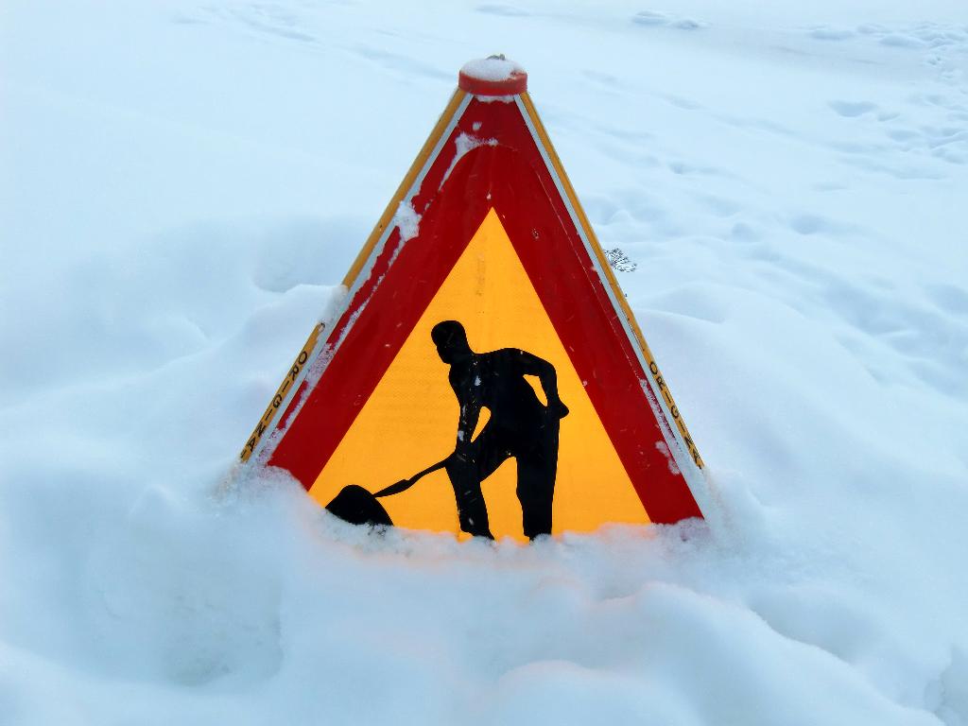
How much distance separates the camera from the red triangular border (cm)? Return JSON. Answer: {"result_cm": 164}
